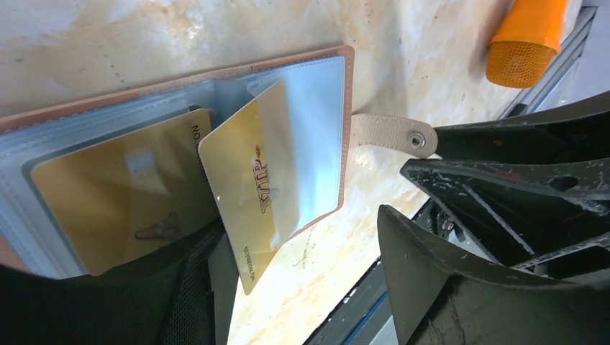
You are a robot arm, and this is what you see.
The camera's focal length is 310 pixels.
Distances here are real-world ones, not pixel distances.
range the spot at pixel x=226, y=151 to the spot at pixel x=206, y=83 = 0.032 m
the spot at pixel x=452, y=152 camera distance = 0.189 m
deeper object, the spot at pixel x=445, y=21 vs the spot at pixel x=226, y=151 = the spot at pixel x=445, y=21
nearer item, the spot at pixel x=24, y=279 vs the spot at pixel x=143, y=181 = the spot at pixel x=24, y=279
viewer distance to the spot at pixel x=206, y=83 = 0.117 m
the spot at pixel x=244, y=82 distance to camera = 0.116 m
